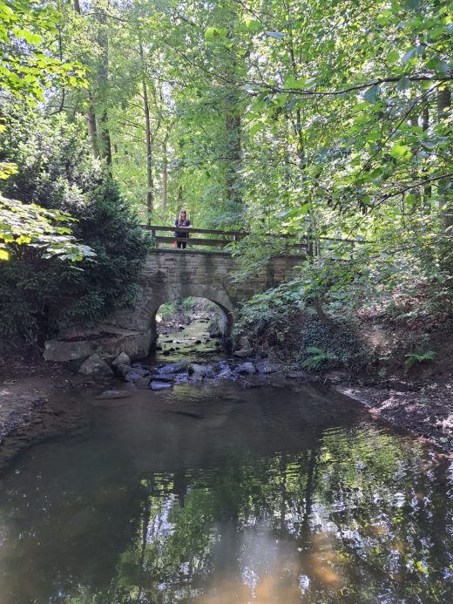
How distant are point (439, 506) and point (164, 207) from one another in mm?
17785

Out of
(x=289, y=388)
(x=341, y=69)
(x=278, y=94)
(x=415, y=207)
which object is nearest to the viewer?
(x=278, y=94)

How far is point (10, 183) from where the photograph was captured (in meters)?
8.64

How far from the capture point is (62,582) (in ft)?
10.7

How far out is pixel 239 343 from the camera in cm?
1278

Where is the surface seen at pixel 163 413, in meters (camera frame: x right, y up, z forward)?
(-1.25, -2.21, 7.55)

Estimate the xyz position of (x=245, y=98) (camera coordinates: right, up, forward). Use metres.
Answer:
(0.26, 2.79, 5.20)

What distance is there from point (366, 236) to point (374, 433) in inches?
145

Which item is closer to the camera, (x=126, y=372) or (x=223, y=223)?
(x=126, y=372)

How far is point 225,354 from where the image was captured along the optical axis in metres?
13.2

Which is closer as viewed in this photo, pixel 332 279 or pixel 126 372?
pixel 332 279

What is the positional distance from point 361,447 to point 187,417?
3.22m

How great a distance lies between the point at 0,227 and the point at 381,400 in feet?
23.1

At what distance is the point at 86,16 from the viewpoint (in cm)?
1329

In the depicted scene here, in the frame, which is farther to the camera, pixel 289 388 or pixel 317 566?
pixel 289 388

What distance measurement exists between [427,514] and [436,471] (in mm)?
1056

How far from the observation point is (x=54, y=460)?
5.49m

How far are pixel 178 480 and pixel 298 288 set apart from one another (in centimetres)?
296

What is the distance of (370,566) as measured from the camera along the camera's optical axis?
130 inches

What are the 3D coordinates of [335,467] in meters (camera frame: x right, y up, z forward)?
(1.48, -2.24, 5.14)

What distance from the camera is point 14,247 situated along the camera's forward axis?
8.85 metres

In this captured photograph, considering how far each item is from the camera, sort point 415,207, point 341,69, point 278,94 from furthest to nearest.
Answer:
point 415,207 → point 341,69 → point 278,94

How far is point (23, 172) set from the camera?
344 inches
